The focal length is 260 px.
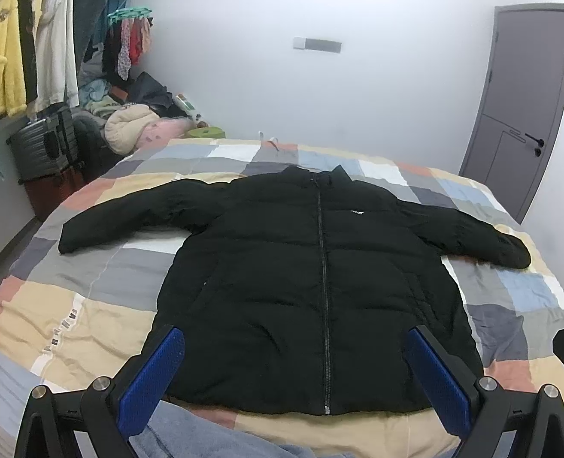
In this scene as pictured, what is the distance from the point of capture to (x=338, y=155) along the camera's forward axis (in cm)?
110.5

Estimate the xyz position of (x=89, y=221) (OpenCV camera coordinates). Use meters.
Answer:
(-0.500, -0.030, 0.556)

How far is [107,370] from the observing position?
0.323 metres

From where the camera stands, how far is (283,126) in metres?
1.958

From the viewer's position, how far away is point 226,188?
743 millimetres

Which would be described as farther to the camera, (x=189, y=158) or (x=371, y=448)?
(x=189, y=158)

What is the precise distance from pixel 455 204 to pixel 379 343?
0.754 metres

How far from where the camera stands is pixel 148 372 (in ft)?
0.249

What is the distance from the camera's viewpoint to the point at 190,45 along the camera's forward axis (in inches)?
62.68

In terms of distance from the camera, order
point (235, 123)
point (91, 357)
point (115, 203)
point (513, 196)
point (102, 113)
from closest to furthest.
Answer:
1. point (91, 357)
2. point (115, 203)
3. point (513, 196)
4. point (102, 113)
5. point (235, 123)

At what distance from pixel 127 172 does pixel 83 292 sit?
60.0cm

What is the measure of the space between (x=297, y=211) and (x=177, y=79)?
5.959 feet

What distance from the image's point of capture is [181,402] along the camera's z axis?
11.59 inches

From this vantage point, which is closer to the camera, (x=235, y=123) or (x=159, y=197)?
(x=159, y=197)

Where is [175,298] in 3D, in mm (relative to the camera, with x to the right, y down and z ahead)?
(-193, 122, 438)

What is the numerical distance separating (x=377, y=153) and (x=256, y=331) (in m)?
1.956

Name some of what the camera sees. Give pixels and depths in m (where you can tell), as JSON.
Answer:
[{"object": "checked cover", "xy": [86, 305], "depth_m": 0.419}, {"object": "grey door", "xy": [520, 103]}, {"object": "black puffer jacket", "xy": [313, 288], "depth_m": 0.459}, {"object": "dark suitcase", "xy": [43, 146]}]

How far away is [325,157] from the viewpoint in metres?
1.075
